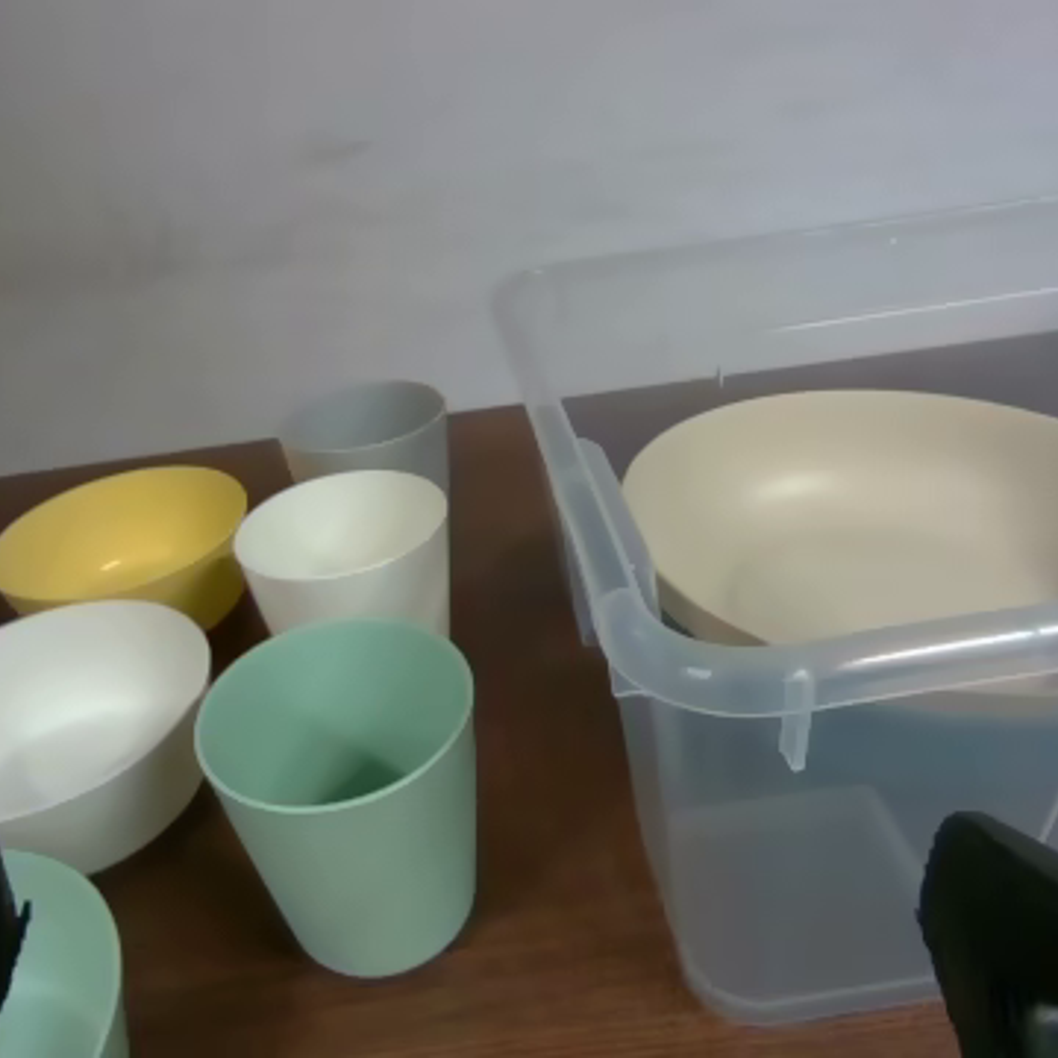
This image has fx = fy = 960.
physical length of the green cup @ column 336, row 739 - 0.097 m.
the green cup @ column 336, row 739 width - 0.063 m.
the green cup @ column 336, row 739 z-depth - 0.297 m.
